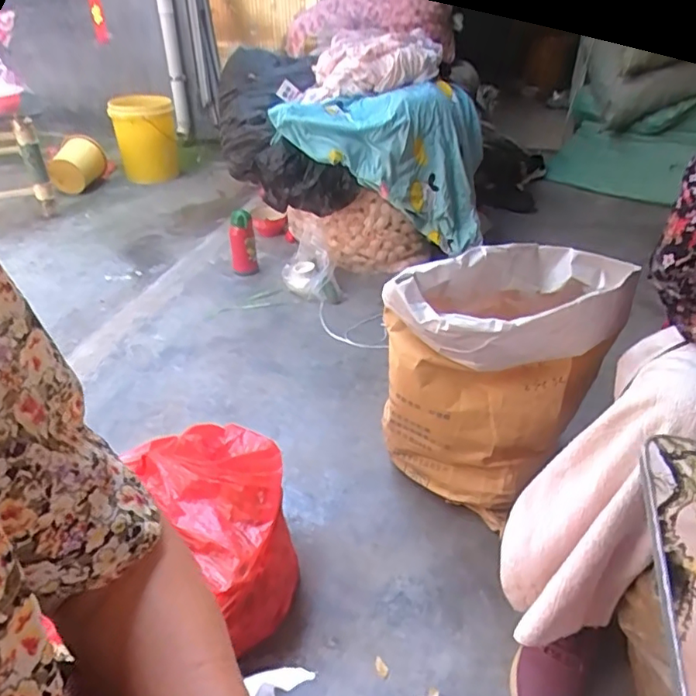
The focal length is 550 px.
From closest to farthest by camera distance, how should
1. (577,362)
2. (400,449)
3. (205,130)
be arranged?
(577,362), (400,449), (205,130)

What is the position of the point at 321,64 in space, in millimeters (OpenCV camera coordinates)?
(-70, -739, 1442)

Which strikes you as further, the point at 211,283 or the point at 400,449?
the point at 211,283

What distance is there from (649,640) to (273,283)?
1245 millimetres

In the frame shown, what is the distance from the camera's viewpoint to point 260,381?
4.321 feet

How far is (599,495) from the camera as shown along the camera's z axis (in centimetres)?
63.9

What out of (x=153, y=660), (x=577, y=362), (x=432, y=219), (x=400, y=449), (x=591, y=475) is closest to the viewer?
(x=153, y=660)

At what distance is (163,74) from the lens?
2.346 metres

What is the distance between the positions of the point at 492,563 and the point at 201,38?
216.2 centimetres

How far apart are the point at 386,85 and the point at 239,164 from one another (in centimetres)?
51.8

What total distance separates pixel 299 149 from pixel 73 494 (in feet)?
4.350

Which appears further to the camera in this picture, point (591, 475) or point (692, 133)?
point (692, 133)

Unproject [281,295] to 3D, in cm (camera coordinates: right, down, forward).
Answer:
(-19.1, -15.1, 159.2)

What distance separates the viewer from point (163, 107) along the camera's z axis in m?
1.997

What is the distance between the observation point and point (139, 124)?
211.3 cm

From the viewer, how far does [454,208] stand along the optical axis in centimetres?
156.4

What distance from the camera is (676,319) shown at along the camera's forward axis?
732 millimetres

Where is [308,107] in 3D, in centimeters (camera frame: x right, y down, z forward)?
(-9.8, -59.3, 136.1)

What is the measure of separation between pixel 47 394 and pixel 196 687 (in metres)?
0.154

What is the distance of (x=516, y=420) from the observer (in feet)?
2.920

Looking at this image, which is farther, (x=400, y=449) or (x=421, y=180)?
(x=421, y=180)

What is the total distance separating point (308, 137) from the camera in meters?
1.366

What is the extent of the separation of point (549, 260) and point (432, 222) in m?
0.698
